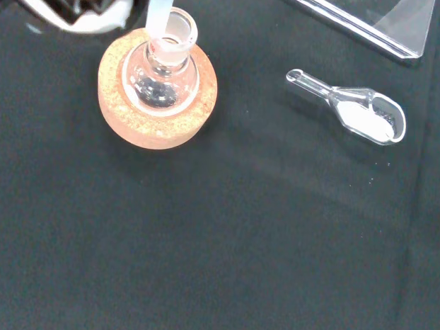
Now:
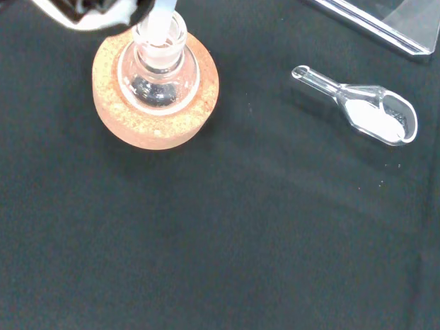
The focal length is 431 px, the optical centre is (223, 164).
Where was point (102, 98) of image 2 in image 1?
[108, 100]
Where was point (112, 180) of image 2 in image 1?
[116, 178]
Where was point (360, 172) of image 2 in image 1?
[351, 170]
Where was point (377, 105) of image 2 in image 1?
[367, 107]
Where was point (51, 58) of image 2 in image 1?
[58, 63]
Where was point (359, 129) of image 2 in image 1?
[351, 130]
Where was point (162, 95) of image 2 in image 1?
[163, 98]
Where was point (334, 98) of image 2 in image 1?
[327, 100]
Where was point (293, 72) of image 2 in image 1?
[288, 75]
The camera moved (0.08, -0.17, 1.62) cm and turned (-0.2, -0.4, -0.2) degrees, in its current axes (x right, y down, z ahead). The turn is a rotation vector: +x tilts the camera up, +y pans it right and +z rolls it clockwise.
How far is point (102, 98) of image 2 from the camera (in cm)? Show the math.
Same point in image 1: (108, 100)
Lens distortion: small
Without the rotation = (108, 100) rotated by (0.2, 0.4, 0.2) degrees = (111, 98)
Disparity in x = 111 - 102 = 9 px, too small to triangulate
Depth ≈ 25.9 cm
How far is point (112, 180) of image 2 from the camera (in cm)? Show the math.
Same point in image 1: (116, 178)
Lens distortion: small
Without the rotation = (116, 178) rotated by (0.2, 0.4, 0.2) degrees = (119, 176)
Disparity in x = 119 - 112 = 7 px, too small to triangulate
Depth ≈ 27.6 cm
